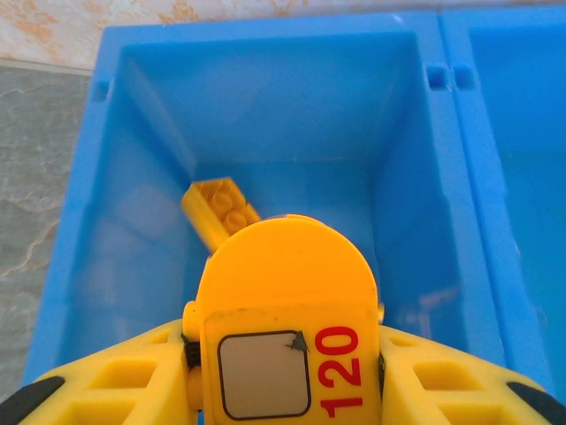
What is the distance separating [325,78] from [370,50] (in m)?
0.02

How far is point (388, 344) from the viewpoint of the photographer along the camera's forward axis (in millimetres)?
78

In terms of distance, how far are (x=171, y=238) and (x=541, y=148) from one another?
9.70 inches

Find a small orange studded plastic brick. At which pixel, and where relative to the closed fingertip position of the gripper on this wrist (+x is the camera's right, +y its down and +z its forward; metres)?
[218,206], offset (-0.037, -0.039, 0.117)

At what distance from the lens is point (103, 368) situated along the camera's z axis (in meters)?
0.07

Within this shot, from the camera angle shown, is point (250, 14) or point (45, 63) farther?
point (45, 63)

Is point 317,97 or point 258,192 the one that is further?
point 258,192

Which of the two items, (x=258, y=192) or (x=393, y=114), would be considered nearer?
(x=393, y=114)

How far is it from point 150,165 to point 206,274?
0.12 m

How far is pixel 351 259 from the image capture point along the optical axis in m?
0.08

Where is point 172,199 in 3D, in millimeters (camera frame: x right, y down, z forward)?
(-63, -8, 204)

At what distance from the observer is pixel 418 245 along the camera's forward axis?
15.1 centimetres

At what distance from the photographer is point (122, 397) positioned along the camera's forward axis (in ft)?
0.19

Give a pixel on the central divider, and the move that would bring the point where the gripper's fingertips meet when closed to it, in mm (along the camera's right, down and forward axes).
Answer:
(469, 196), offset (66, -41, 29)

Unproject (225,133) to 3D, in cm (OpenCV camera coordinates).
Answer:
(-3.2, -4.8, 21.1)

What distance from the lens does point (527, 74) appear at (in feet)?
0.56

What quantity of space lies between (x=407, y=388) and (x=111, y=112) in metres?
0.15

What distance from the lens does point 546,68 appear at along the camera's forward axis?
16.8cm

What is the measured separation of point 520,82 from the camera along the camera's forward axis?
0.576 ft
